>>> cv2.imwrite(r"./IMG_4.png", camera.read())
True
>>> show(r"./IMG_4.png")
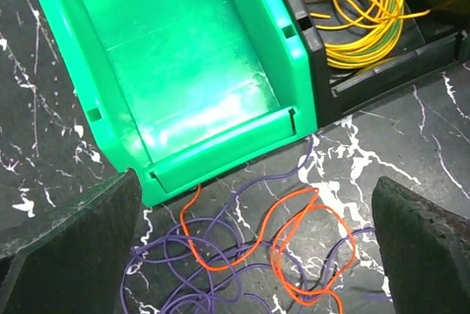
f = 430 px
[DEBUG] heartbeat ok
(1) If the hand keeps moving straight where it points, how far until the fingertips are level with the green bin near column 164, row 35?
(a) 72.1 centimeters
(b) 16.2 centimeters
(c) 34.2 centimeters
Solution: b
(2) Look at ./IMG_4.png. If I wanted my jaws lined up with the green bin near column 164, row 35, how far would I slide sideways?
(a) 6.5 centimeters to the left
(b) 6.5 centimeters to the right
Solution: a
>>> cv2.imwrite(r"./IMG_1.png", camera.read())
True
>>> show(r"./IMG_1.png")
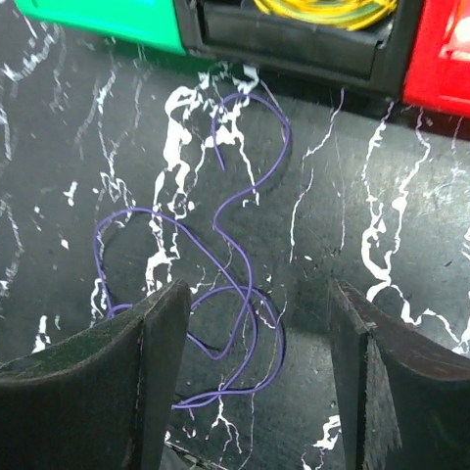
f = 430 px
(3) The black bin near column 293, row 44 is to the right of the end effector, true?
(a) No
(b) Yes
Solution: b
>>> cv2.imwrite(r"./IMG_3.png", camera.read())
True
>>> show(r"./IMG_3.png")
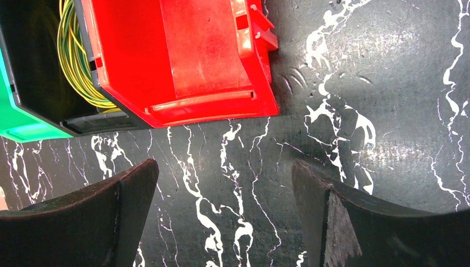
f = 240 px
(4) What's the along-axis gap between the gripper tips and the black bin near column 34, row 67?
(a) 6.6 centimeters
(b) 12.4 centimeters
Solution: b
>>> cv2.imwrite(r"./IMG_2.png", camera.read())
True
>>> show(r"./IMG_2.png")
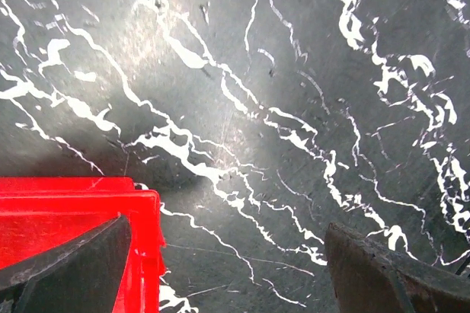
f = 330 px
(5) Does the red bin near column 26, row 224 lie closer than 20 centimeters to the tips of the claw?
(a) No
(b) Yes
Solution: b
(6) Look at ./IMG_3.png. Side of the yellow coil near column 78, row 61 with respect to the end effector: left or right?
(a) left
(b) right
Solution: a
